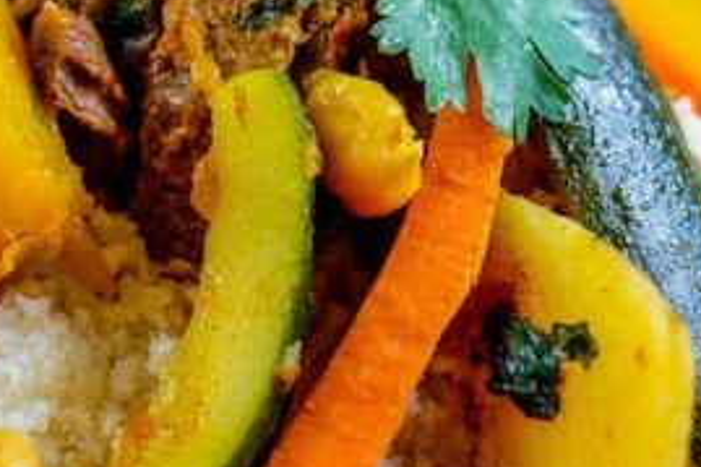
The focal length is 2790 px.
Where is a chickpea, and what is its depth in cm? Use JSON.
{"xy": [363, 142], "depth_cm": 30.3}
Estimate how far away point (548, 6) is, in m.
0.32
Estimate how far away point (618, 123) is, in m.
0.32
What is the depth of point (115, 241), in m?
0.32
